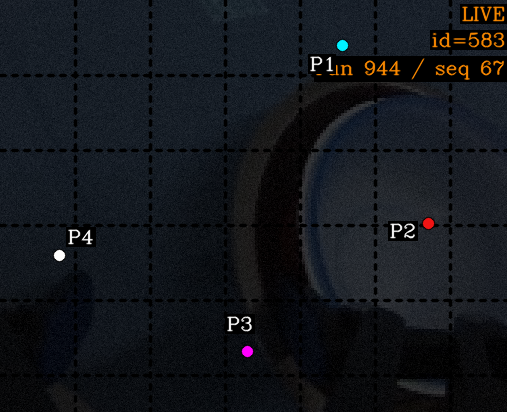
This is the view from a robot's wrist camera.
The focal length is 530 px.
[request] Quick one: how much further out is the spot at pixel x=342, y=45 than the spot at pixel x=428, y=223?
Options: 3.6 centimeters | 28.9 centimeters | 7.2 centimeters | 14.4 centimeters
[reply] 7.2 centimeters
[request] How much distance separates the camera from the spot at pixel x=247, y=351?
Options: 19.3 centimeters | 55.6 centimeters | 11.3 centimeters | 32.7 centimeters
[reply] 19.3 centimeters
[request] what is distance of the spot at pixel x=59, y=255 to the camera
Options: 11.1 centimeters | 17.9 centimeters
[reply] 17.9 centimeters
